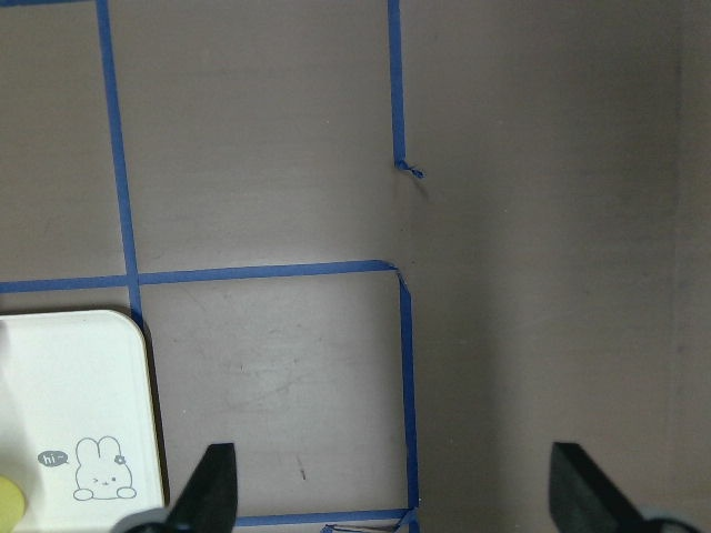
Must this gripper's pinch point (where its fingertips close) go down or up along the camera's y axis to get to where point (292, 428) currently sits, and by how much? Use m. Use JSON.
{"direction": "down", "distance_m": 0.089}

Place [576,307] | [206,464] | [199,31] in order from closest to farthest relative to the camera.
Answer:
[206,464], [199,31], [576,307]

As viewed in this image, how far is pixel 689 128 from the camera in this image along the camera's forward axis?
43.6cm

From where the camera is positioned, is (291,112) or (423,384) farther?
(423,384)

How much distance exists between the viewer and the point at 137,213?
1.472 ft

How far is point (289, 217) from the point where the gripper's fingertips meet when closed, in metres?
0.314

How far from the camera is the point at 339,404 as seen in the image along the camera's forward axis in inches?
18.56

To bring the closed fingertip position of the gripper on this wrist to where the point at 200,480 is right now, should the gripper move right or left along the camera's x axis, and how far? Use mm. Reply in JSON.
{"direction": "left", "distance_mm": 50}

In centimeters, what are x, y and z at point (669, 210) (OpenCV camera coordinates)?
(27.0, -5.1, 44.6)

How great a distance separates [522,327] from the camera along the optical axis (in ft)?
1.512

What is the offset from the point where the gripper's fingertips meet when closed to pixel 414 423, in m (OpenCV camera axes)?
(0.040, 0.085, 0.313)

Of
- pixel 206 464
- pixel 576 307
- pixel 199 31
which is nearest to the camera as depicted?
pixel 206 464

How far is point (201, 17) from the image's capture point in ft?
1.398

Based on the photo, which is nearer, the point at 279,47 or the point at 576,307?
the point at 279,47

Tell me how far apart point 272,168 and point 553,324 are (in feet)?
0.931

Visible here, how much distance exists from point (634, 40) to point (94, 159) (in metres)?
0.466

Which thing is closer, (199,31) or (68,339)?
(199,31)

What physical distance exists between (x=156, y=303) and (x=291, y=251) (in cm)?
13.0

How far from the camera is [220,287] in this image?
0.457 m

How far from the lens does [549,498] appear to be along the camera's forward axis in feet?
0.482

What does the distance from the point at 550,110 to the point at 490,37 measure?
0.079 meters

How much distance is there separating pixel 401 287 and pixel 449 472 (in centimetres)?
18.1

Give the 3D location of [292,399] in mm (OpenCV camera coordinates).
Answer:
(-60, 119, 471)

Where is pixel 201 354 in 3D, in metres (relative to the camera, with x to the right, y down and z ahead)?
(-0.142, 0.078, 0.466)

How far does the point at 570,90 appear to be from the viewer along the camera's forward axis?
43.3 cm

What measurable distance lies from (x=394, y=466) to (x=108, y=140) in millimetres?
386

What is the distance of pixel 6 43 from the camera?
0.429 meters
